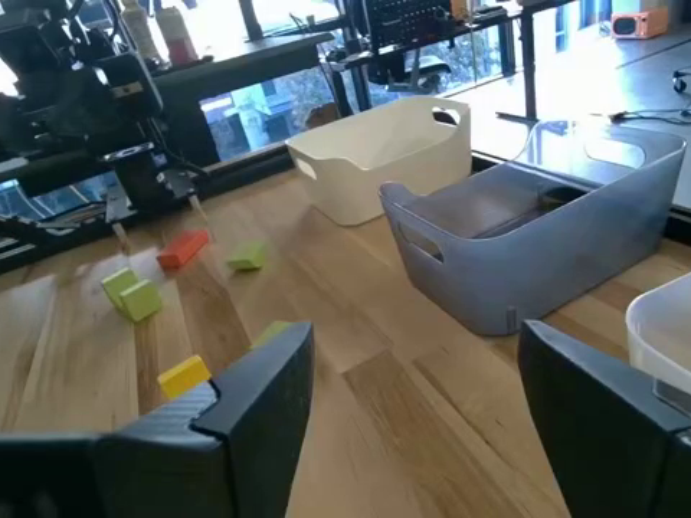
Turn the photo upside down with a half-turn. Is the light green cube located at (248, 258) then to the right or left of the light green block located at (143, 304)?

left

Which side of the light green cube located at (248, 258) is the inner side, facing the light green block located at (143, 304), in the image, left or right?

left

